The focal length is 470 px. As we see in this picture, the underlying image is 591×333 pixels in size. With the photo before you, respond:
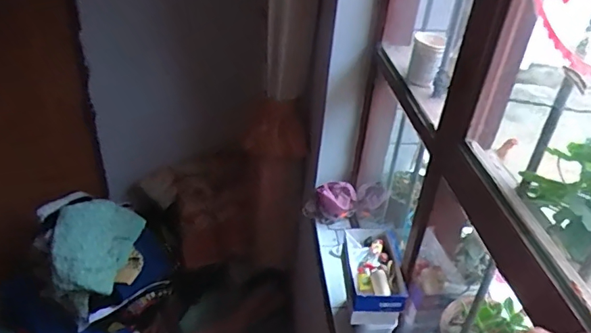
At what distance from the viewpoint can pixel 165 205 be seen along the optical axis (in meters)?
1.927

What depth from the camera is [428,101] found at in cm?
85.8

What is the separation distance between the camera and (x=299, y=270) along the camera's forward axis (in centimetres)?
163.6

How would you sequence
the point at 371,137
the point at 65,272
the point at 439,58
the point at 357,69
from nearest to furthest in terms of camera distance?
the point at 439,58
the point at 357,69
the point at 371,137
the point at 65,272

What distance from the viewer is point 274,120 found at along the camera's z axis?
1.383m

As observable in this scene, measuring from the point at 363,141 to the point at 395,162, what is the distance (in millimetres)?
100

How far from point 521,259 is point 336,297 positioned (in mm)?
518

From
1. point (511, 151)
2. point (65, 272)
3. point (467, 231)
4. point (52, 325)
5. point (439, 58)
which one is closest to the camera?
point (511, 151)

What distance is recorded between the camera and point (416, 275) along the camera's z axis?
2.959ft

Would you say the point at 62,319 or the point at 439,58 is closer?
the point at 439,58

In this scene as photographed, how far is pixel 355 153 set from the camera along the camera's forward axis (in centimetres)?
124.6

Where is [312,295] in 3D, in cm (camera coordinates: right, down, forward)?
(5.7, 44.5, 161.3)

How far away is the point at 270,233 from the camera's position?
162.3 centimetres

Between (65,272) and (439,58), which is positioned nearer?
(439,58)

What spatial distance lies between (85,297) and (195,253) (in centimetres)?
41.5

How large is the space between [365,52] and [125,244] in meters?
1.002

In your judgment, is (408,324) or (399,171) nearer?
(408,324)

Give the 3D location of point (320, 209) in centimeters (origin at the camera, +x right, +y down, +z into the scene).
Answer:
(6.9, 11.7, 127.5)

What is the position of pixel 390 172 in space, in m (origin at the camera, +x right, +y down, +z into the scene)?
(0.251, 0.017, 1.231)

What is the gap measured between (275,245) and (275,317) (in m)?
0.243

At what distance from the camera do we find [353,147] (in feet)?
4.090

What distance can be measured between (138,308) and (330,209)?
0.756 m

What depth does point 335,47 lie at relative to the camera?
102.0cm
